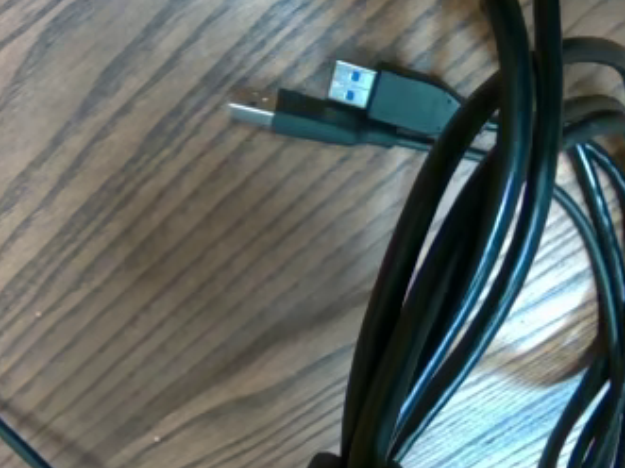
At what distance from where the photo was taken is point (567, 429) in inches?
8.19

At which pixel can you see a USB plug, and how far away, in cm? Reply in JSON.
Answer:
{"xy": [367, 104], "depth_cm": 18.4}

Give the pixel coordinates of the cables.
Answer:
[471, 270]

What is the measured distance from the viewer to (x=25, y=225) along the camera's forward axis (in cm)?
20.0

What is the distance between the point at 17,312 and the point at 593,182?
7.47 inches

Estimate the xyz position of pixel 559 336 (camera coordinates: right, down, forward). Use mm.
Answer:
(87, 36, 207)

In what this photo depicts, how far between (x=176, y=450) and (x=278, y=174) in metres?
0.106

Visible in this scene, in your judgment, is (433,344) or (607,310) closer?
(433,344)

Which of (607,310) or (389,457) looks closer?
(389,457)

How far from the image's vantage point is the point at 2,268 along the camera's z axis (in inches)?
8.01

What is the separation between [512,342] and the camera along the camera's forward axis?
0.207 m

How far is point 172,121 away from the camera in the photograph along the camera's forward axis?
19.1 cm

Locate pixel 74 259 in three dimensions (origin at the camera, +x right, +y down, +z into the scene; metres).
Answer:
(-0.075, 0.008, 0.202)

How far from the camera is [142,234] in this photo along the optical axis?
0.200 metres

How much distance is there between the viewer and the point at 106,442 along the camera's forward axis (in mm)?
218

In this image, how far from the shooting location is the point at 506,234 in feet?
0.323

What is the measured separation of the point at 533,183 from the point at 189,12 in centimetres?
12.4

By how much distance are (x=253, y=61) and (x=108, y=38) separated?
4.2 cm
